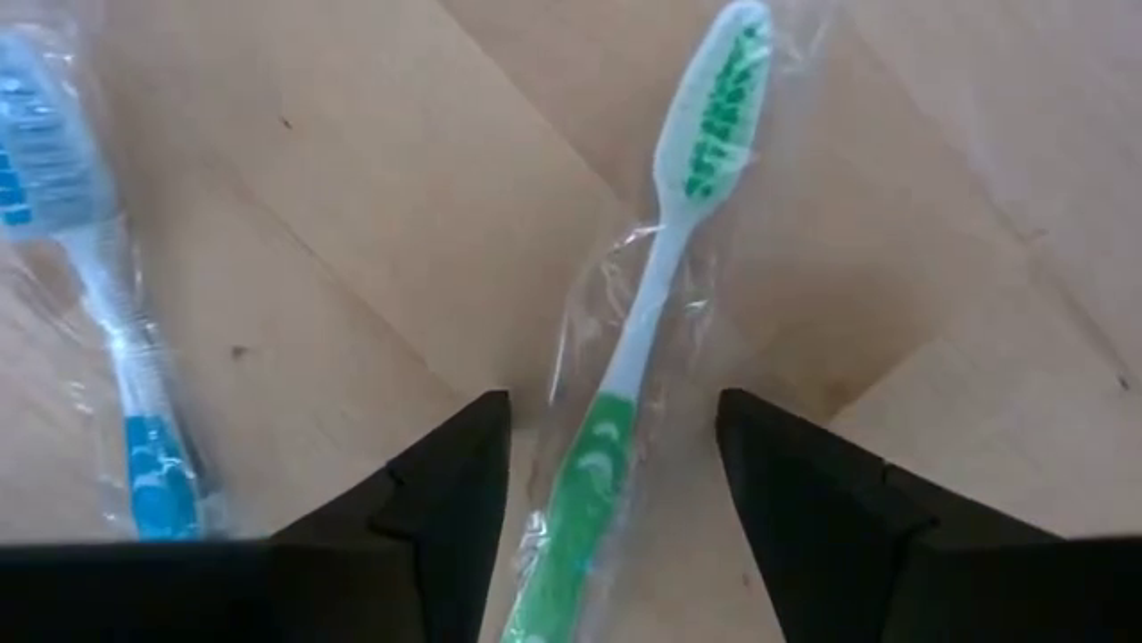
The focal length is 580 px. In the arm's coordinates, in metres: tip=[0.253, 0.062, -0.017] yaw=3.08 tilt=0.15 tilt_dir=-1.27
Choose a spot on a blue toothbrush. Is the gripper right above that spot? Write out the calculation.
Blue toothbrush: at (57, 184)
Where the gripper would land: (624, 416)
Offset right in the image ≈ -0.091 m
Offset up in the image ≈ 0.042 m
Image right, in the arm's axes = (cos(yaw), sin(yaw)) = (cos(3.08), sin(3.08)) = (-0.998, 0.062)
Image up, in the arm's axes = (-sin(yaw), cos(yaw)) = (-0.062, -0.998)
Move = offset right × image right + offset up × image up = -0.091 × (-0.998, 0.062) + 0.042 × (-0.062, -0.998) = (0.088, -0.048) m
New position = tip + move = (0.253, 0.062) + (0.088, -0.048) = (0.341, 0.014) m
Length of the move = √(0.088² + (-0.048)²) = 0.100 m
Lined up (within 0.02 m)? 0.100 ≥ 0.02, so no
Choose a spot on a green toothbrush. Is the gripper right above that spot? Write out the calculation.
Green toothbrush: at (716, 108)
Where the gripper would land: (624, 416)
Offset right in the image ≈ 0.013 m
Offset up in the image ≈ 0.054 m
Image right, in the arm's axes = (cos(yaw), sin(yaw)) = (cos(3.08), sin(3.08)) = (-0.998, 0.062)
Image up, in the arm's axes = (-sin(yaw), cos(yaw)) = (-0.062, -0.998)
Move = offset right × image right + offset up × image up = 0.013 × (-0.998, 0.062) + 0.054 × (-0.062, -0.998) = (-0.016, -0.053) m
New position = tip + move = (0.253, 0.062) + (-0.016, -0.053) = (0.237, 0.009) m
Length of the move = √((-0.016)² + (-0.053)²) = 0.055 m
Lined up (within 0.02 m)? 0.055 ≥ 0.02, so no
